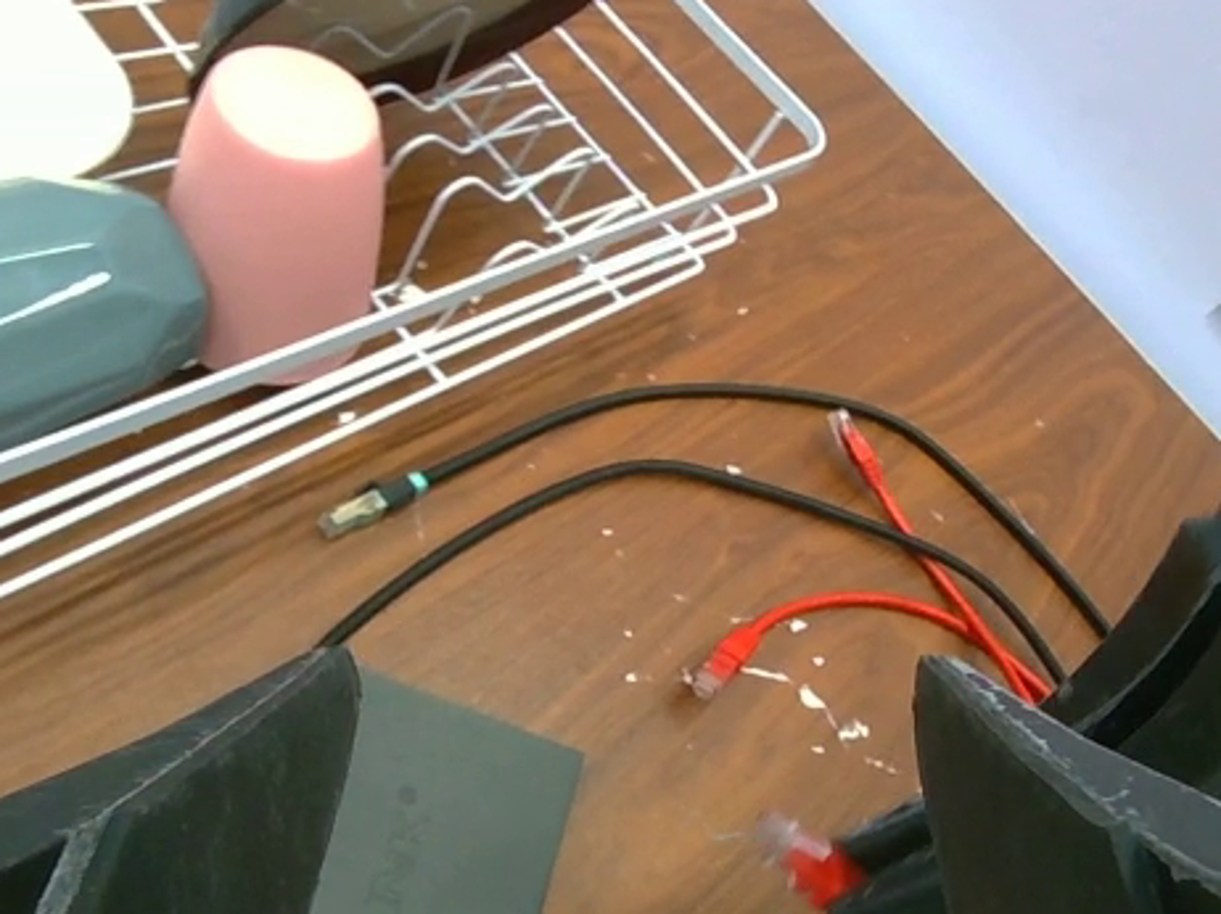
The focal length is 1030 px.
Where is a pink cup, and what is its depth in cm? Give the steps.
Pixel: (281, 194)
Edge pixels: (176, 221), (387, 174)
Size in pixels = sqrt((387 - 176)**2 + (221 - 174)**2) = 216 px
Physical size ~ 7.2 cm
Depth = focal length * physical size / size in pixels = 1030 * 7.2 / 216 = 34.3 cm
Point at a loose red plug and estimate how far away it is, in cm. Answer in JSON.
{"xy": [728, 664], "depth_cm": 42.0}
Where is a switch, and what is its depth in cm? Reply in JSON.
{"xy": [397, 894], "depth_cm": 32.0}
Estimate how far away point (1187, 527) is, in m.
0.207
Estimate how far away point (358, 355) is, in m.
0.430
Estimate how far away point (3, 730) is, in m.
0.318
